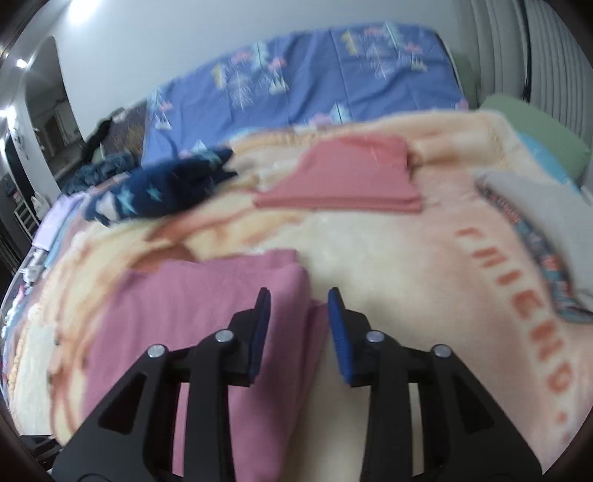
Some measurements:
distance from camera to point (446, 119)?
(a) 11 cm
(b) 20 cm
(c) 36 cm
(d) 64 cm
c
nearer the camera? point (236, 142) or point (339, 224)
(a) point (236, 142)
(b) point (339, 224)
b
How far does point (187, 244) sit from point (446, 119)?
(a) 111 cm
(b) 76 cm
(c) 52 cm
c
